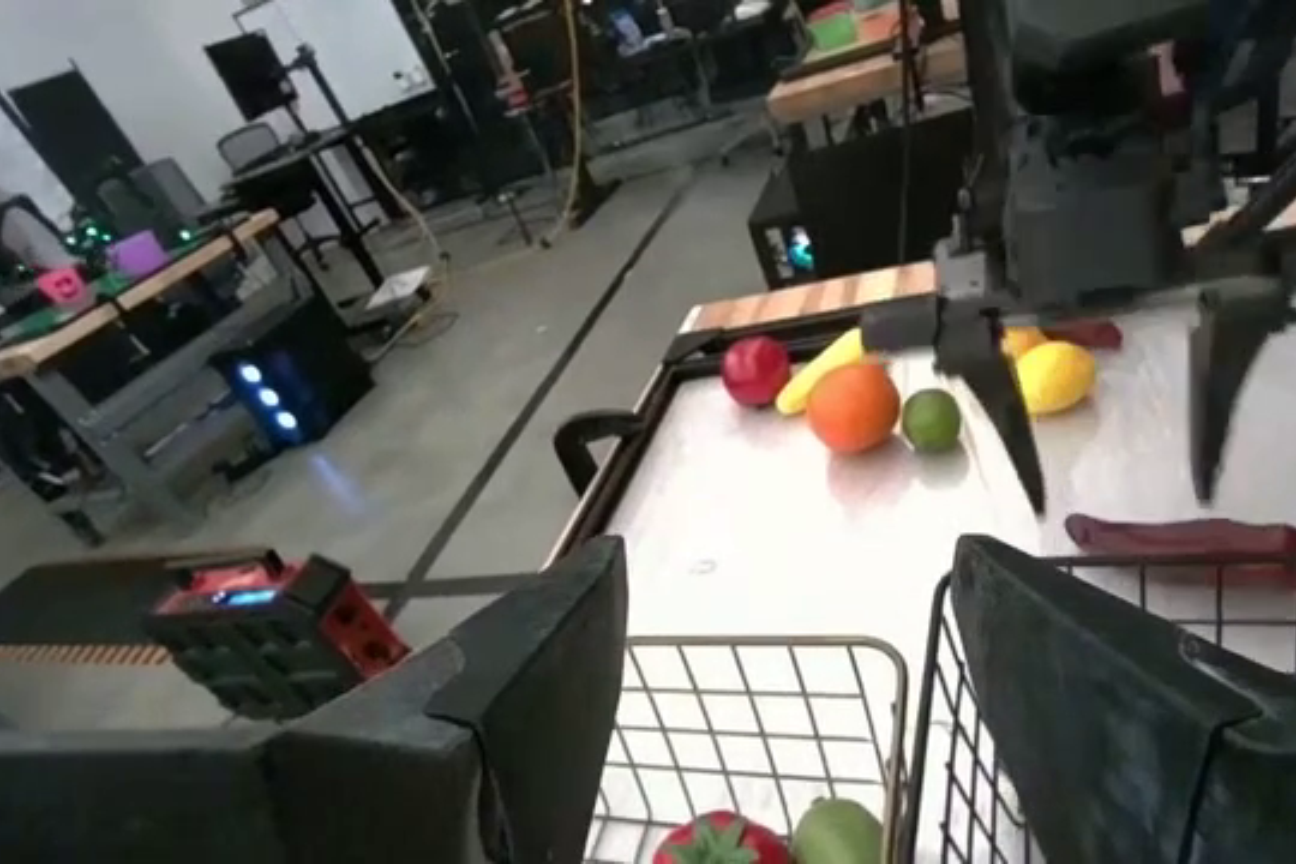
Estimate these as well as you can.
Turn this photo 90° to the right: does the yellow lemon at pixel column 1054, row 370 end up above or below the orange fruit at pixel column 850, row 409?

below

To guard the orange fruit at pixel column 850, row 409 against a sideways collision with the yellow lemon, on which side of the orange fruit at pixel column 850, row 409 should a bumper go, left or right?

right

